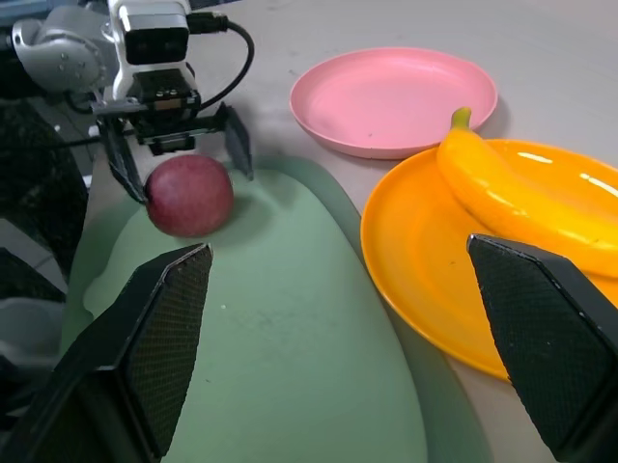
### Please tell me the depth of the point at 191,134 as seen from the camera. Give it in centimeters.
30.9

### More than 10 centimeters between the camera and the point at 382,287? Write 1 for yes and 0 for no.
1

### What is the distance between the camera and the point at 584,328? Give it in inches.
2.4

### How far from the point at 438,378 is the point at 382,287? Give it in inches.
2.2

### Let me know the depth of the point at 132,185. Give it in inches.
10.0

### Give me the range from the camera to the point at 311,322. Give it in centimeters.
23.1

